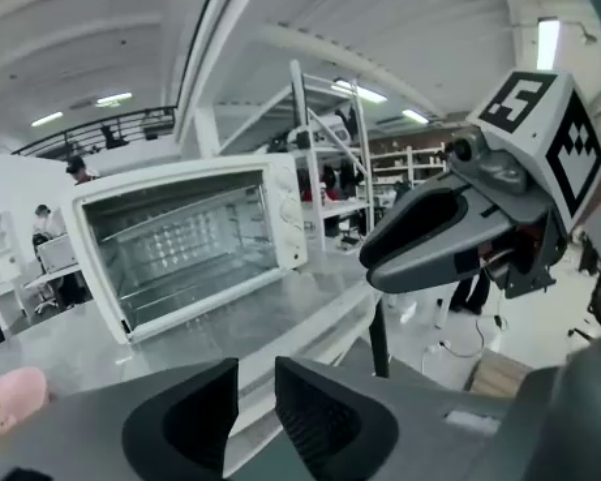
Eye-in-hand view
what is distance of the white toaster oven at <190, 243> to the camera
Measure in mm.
I'd say 496mm.

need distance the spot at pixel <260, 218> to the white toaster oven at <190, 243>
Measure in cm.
Estimated: 23.4cm.

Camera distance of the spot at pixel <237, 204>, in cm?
It's roughly 48.6cm from the lens.

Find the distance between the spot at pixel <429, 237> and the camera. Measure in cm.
Approximately 12.7cm.

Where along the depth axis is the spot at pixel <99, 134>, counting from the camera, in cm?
It's 287.2cm away.

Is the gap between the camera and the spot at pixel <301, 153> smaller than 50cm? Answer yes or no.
No.

